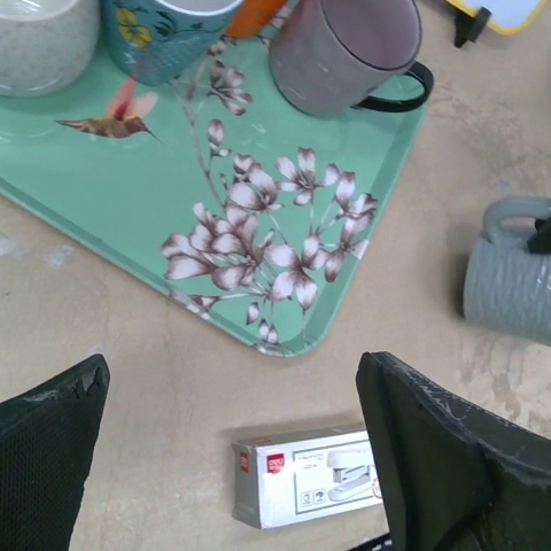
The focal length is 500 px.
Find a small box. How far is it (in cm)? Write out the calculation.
Location: (303, 471)
Endpoints: (297, 433), (309, 519)
Span in the image = √((309 − 297)² + (519 − 433)²) = 87 px
Real span ≈ 5.7 cm
Depth = focal length × real span / span in the image = 500 × 5.7 / 87 = 32.8 cm
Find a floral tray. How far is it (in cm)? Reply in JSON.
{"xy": [223, 195], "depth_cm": 36.8}
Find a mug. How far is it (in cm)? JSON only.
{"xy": [527, 289], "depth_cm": 38.7}
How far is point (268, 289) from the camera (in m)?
0.374
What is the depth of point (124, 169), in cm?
33.8
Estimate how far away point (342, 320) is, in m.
0.405
